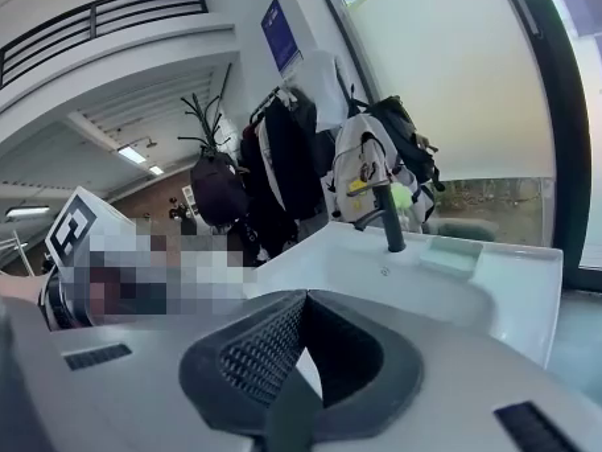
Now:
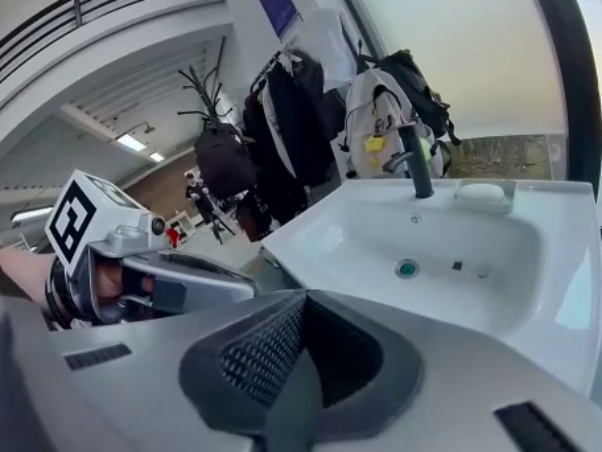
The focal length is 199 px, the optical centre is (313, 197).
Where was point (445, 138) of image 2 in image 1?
[429, 183]
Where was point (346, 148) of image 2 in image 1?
[333, 189]
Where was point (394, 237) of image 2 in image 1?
[366, 285]
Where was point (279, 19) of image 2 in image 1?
[281, 54]
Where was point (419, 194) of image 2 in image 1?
[391, 248]
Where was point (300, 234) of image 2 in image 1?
[281, 273]
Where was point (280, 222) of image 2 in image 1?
[268, 253]
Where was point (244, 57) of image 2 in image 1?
[248, 85]
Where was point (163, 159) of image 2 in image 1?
[162, 172]
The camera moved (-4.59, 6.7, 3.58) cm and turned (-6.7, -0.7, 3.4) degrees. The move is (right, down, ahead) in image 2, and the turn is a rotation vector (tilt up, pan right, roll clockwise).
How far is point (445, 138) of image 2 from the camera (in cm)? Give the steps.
In image 1: (429, 183)
Lens distortion: too large to triangulate
Estimated depth ≈ 70.9 cm
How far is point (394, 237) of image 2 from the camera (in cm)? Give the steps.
In image 1: (366, 285)
Lens distortion: too large to triangulate
Estimated depth ≈ 49.2 cm
